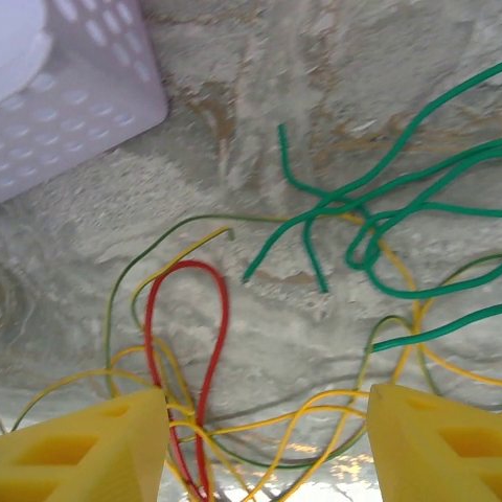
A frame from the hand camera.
<question>left or right to line up w/ the perforated lilac plastic basket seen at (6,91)? Reply in plain English.</question>
<answer>To reach the perforated lilac plastic basket, the hand has to go left.</answer>
<question>Tell me the distance from the camera to the perforated lilac plastic basket. (in millimeters) Reply in plain English.</question>
<answer>In this image, the depth of the perforated lilac plastic basket is roughly 121 millimetres.</answer>
